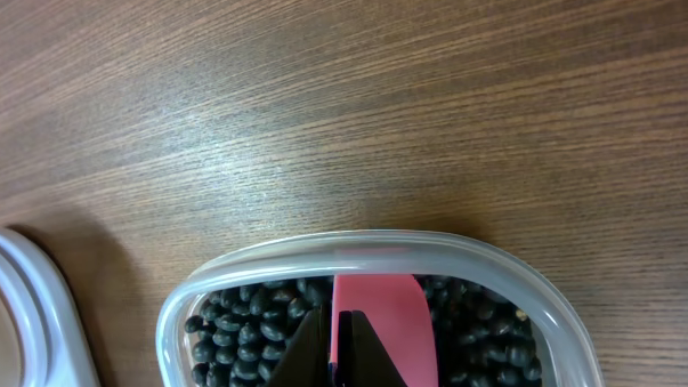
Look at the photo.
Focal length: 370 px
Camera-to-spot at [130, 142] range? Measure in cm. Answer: Approx. 24.2 centimetres.
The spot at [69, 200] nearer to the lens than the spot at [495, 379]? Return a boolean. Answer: False
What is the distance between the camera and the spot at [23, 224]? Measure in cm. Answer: Approx. 30.2 centimetres.
